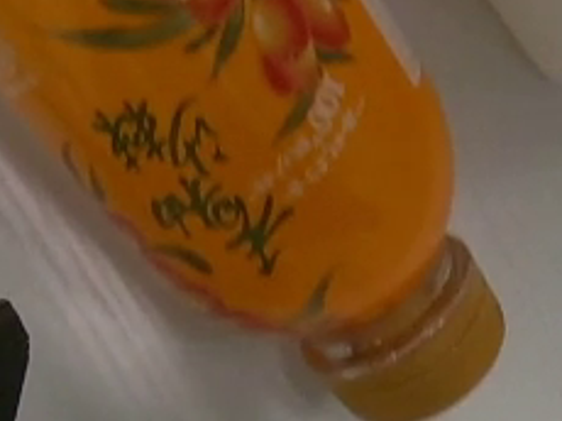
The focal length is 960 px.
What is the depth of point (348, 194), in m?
0.149
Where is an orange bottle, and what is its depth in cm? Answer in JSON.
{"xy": [233, 148], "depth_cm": 14.0}
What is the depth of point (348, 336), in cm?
17.6
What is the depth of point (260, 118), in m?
0.140
